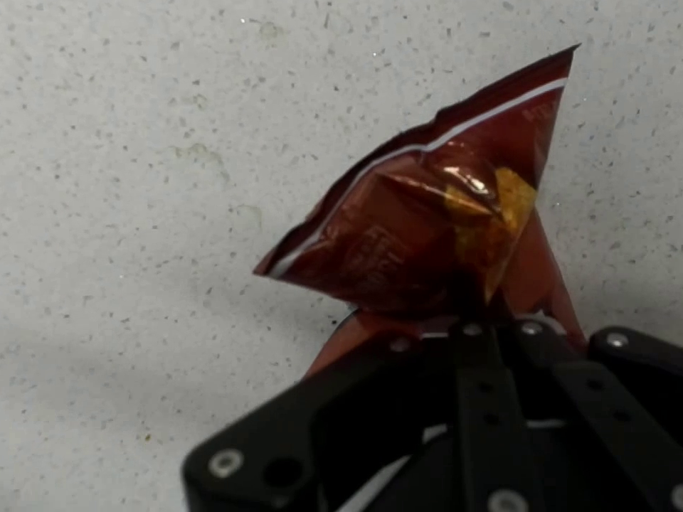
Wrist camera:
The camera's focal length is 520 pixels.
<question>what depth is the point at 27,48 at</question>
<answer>9.0 in.</answer>
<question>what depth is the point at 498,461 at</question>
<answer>3.0 in.</answer>
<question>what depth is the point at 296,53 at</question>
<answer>8.6 in.</answer>
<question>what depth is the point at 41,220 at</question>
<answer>10.0 in.</answer>
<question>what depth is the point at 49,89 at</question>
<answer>9.2 in.</answer>
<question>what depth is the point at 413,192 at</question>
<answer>5.2 in.</answer>
